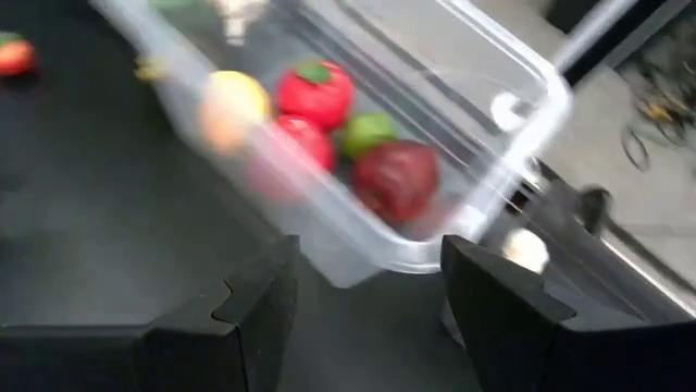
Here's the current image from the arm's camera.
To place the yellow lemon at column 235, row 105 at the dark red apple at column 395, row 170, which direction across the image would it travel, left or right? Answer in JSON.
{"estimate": "right"}
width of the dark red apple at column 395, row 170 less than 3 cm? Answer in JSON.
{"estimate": false}
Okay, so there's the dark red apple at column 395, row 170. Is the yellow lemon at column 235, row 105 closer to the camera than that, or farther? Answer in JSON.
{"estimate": "closer"}
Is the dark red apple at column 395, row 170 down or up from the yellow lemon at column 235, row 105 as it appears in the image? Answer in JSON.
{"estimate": "down"}
